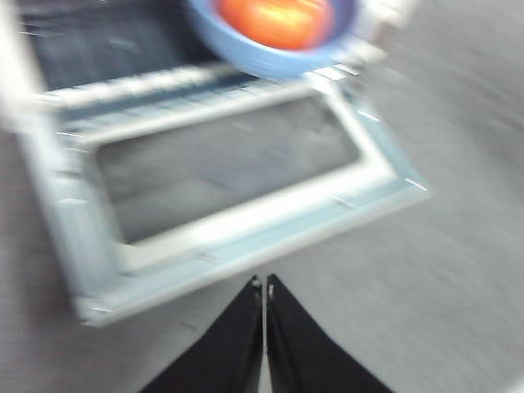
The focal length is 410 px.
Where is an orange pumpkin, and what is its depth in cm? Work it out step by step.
Pixel: (279, 6)
Edge pixels: (217, 8), (332, 8)
Size in the image = 332 − 217 = 115 px
Actual size ≈ 10.0 cm
Depth = focal length × actual size / size in the image = 410 × 10.0 / 115 = 35.7 cm
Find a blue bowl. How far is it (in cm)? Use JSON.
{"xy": [255, 59], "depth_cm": 31.1}
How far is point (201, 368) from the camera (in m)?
0.076
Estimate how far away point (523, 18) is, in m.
0.624
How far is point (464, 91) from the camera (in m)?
0.510
